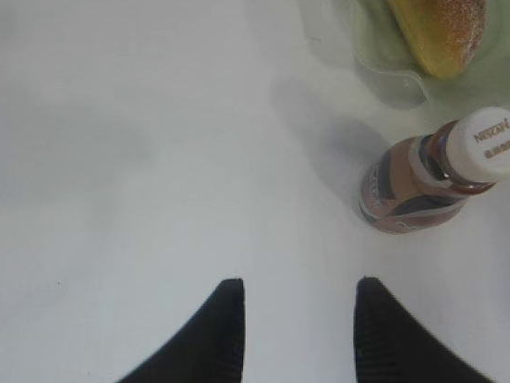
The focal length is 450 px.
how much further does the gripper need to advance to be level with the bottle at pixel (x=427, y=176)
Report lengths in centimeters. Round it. 12 cm
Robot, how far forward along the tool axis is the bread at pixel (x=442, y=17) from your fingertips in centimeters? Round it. 25 cm
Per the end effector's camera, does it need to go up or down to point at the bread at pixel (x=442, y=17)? up
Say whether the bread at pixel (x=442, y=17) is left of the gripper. no
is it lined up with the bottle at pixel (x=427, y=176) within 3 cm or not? no
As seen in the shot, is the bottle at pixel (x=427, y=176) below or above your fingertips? above
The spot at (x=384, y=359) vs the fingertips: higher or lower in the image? lower
